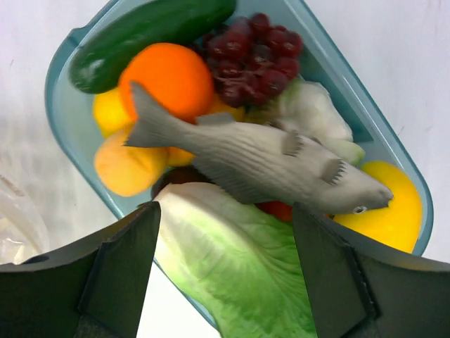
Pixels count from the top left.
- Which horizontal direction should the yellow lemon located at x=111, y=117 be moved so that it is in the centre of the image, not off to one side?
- right
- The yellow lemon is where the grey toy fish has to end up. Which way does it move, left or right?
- left
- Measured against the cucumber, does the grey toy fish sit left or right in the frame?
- right
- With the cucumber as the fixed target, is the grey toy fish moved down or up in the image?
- up
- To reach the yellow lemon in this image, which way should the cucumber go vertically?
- down
